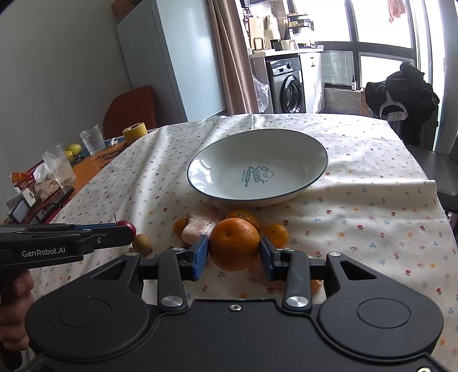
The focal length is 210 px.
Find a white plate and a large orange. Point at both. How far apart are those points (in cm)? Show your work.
White plate: at (261, 167), depth ≈ 34.5 cm
Large orange: at (234, 239), depth ≈ 12.8 cm
Difference across the image ≈ 7.9 cm
Depth difference = 34.5 - 12.8 = 21.7 cm
Total distance = sqrt(difference across the image^2 + depth difference^2) = sqrt(7.9^2 + 21.7^2) = 23.1 cm
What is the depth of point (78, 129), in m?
1.088
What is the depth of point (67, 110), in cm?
97.6
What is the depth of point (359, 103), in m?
2.167
